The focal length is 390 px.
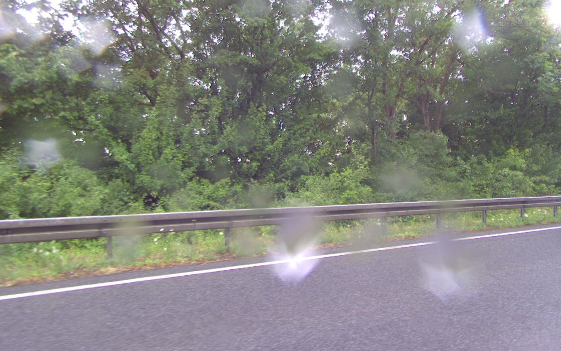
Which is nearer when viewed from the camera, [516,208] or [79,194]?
[79,194]

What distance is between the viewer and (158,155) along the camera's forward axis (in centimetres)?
909

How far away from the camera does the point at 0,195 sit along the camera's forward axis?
22.2ft

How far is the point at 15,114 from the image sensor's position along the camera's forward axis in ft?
30.1

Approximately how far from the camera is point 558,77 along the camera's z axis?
1717cm

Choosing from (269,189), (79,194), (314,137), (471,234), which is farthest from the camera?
(314,137)

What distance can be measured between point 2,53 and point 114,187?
3.52 m

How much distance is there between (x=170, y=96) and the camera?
32.0ft

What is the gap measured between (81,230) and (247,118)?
6.72 metres

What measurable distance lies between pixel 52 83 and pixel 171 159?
3.41m

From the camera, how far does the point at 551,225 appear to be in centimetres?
1058

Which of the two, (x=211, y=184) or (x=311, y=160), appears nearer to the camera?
(x=211, y=184)

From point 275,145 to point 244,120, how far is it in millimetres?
1142

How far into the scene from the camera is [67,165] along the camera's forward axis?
319 inches

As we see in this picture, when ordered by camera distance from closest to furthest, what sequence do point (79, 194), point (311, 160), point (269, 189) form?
point (79, 194) < point (269, 189) < point (311, 160)

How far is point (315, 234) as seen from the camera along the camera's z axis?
25.2ft

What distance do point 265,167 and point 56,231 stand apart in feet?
22.4

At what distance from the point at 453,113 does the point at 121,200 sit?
1556cm

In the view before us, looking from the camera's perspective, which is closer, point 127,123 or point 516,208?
point 127,123

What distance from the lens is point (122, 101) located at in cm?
953

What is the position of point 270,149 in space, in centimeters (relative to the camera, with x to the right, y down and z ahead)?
(-32, -76, 1166)

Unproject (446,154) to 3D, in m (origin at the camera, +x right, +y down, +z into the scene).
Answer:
(6.99, -0.86, 16.70)

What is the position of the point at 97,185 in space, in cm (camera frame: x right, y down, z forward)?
(-389, 19, 799)
